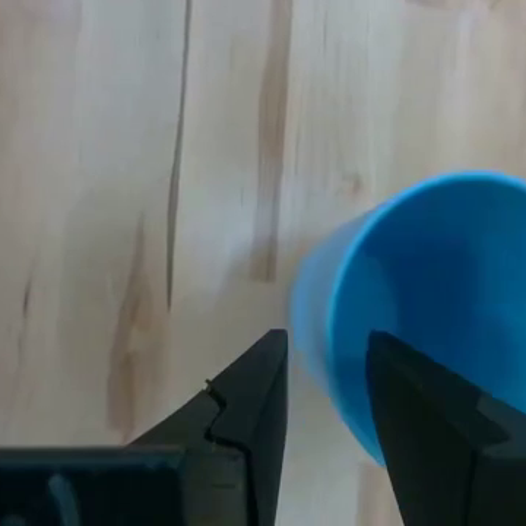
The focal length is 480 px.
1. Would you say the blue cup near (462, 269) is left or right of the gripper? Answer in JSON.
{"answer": "right"}
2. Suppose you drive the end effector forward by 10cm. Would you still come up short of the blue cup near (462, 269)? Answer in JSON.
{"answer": false}
